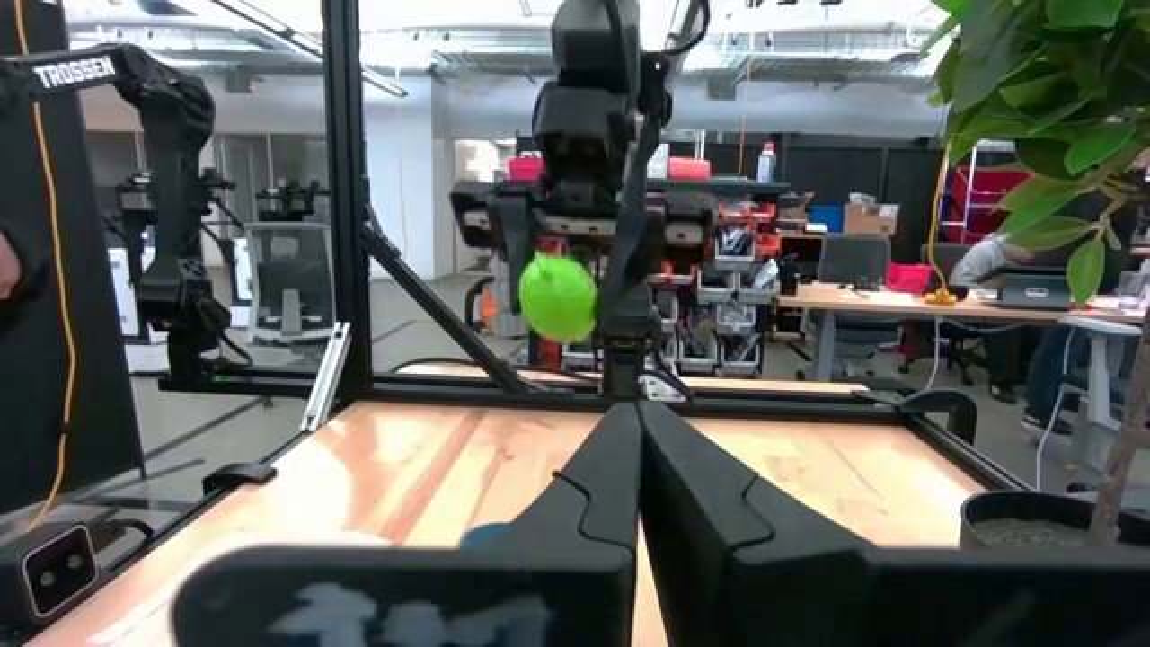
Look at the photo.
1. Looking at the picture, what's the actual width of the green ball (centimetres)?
4 cm
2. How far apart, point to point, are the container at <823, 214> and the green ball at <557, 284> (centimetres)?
405 cm
